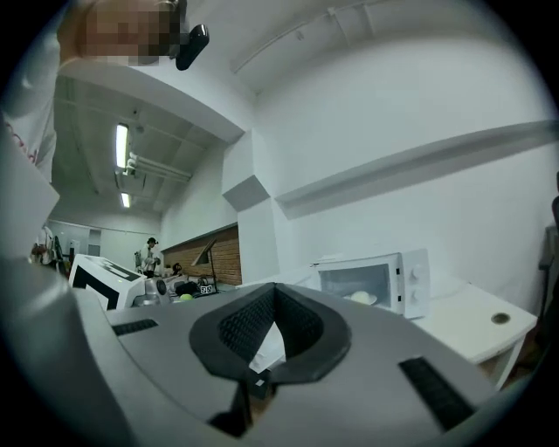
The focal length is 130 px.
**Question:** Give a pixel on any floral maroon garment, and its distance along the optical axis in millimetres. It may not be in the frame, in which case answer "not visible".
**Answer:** not visible

**Question:** Does the microwave at (371,280) fall at a range of less than 700 millimeters from the camera? True or false? It may not be in the frame, in which case answer "not visible".
**Answer:** True.

